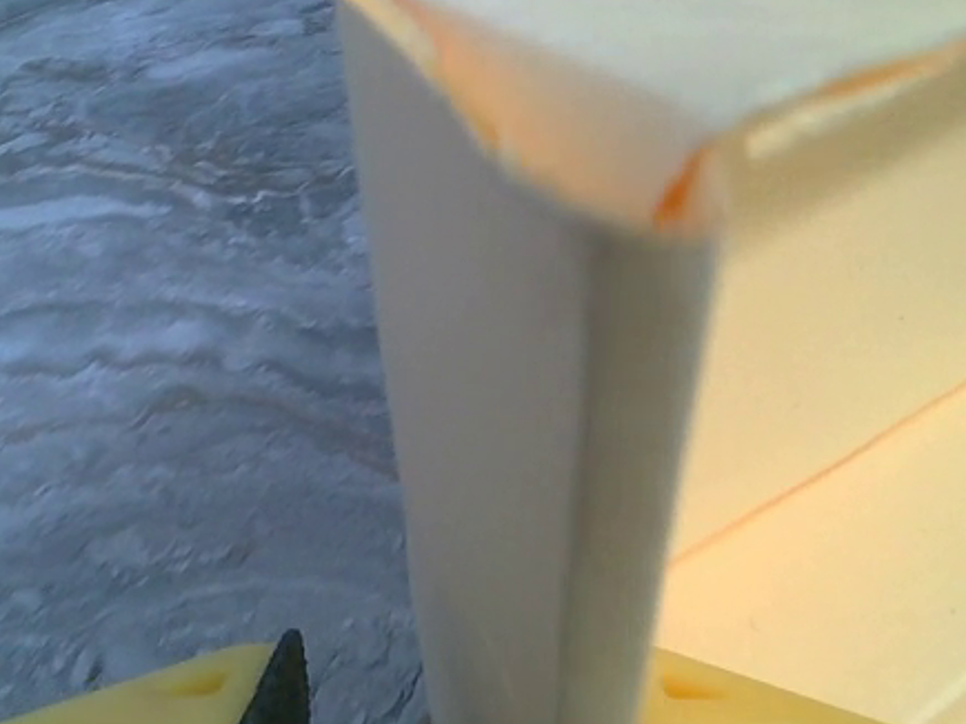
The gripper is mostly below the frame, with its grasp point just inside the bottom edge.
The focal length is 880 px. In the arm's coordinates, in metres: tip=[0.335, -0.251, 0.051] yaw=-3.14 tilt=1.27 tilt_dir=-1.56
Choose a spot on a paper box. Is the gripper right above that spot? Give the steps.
Paper box: at (811, 78)
Going straight down, the gripper lands at: (438, 691)
Gap right in the image ≈ 0.021 m
Gap up in the image ≈ 0.001 m
Image right, in the arm's axes = (cos(yaw), sin(yaw)) = (cos(-3.14), sin(-3.14)) = (-1.000, -0.002)
Image up, in the arm's axes = (-sin(yaw), cos(yaw)) = (0.002, -1.000)
Move = gap right × image right + gap up × image up = 0.021 × (-1.000, -0.002) + 0.001 × (0.002, -1.000) = (-0.021, -0.001) m
Goal = tip + move = (0.335, -0.251) + (-0.021, -0.001) = (0.314, -0.252) m
Distance to move = √((-0.021)² + (-0.001)²) = 0.021 m
Lined up (within 0.02 m)? 0.021 ≥ 0.02, so no
